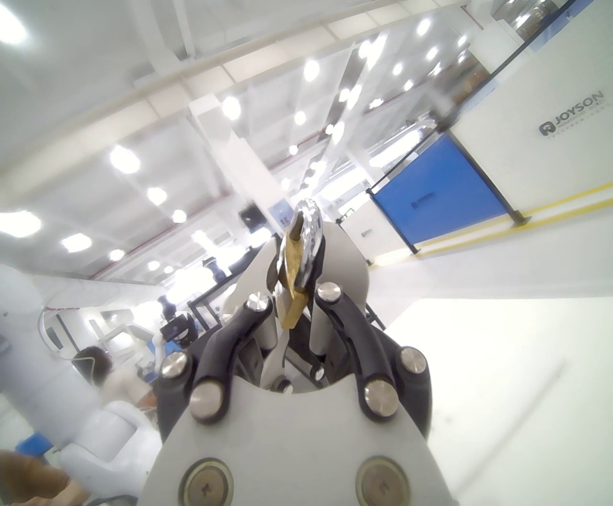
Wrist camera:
Question: How far is the point at (124, 137) from me, looking through this camera in m?
Answer: Its depth is about 2.43m.

Question: The point at (511, 215) and the point at (138, 279): which one is nearer to the camera?
Answer: The point at (511, 215) is closest.

Question: What distance is the point at (253, 90) from the camera at in m?
Answer: It's about 3.33m away.

